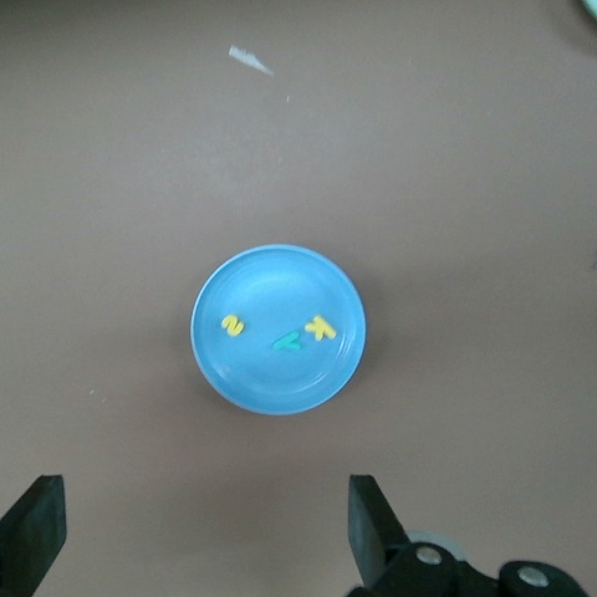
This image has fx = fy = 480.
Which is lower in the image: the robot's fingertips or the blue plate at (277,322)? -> the robot's fingertips
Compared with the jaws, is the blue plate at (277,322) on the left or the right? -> right
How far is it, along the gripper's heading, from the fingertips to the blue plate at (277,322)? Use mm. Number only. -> 402
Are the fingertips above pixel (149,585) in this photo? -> yes
